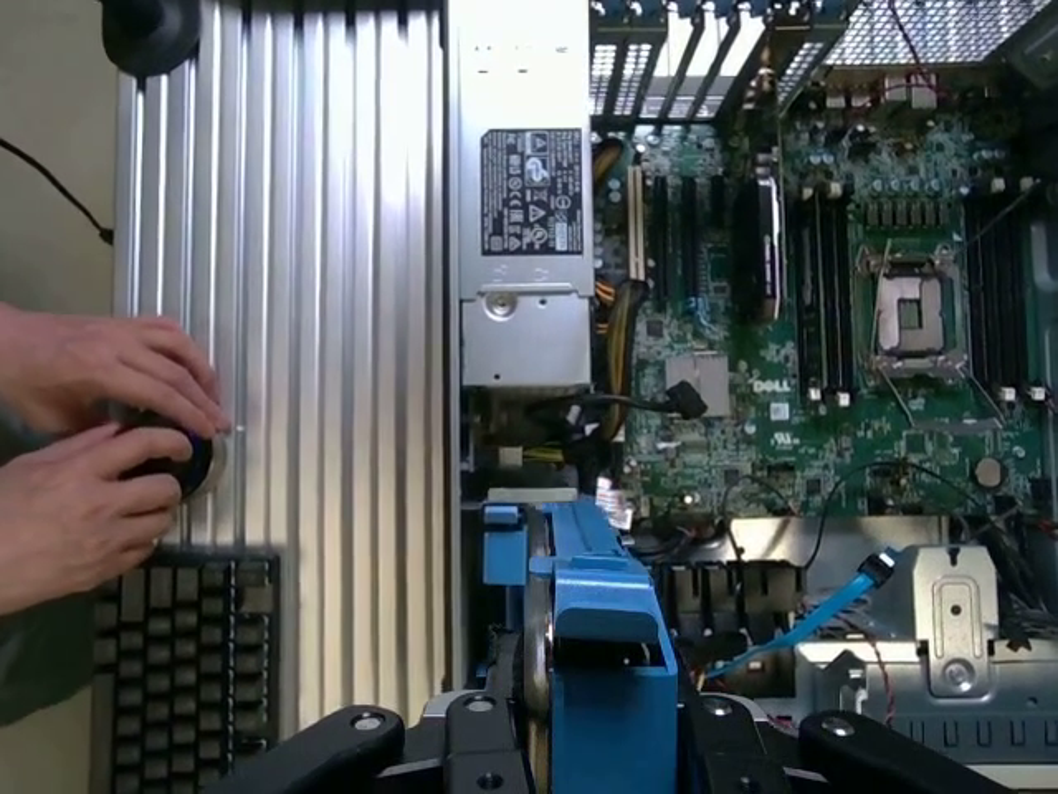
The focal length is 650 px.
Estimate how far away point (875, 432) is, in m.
0.47
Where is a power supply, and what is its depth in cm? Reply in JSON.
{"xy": [529, 215], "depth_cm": 32.3}
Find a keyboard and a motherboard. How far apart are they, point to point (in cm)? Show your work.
Keyboard: pixel (184, 662), depth ~ 44.9 cm
Motherboard: pixel (779, 429), depth ~ 46.5 cm
Offset across the image ~ 45.0 cm
Depth offset = 46.5 - 44.9 = 1.6 cm
Straight-line distance = sqrt(offset across the image**2 + depth offset**2) = sqrt(45.0**2 + 1.6**2) = 45.0 cm
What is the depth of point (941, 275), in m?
0.47
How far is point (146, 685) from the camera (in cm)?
45.1
